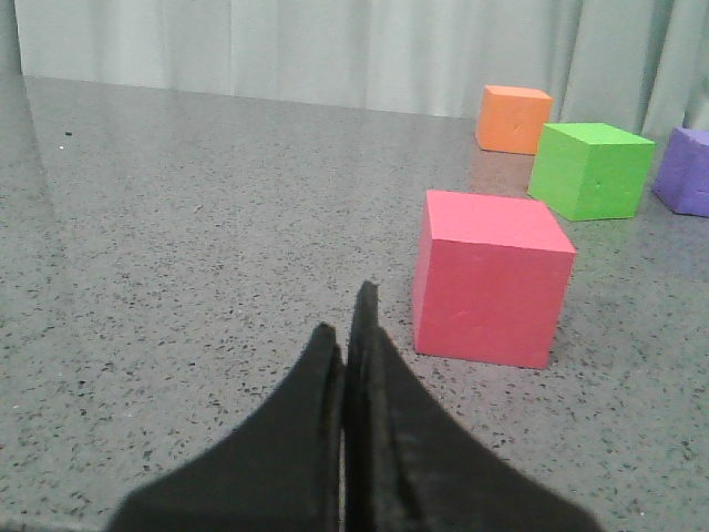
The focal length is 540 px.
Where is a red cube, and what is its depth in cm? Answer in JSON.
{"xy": [495, 255], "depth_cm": 23.0}
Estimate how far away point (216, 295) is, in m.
0.286
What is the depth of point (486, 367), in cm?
24.9
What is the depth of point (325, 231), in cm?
37.1
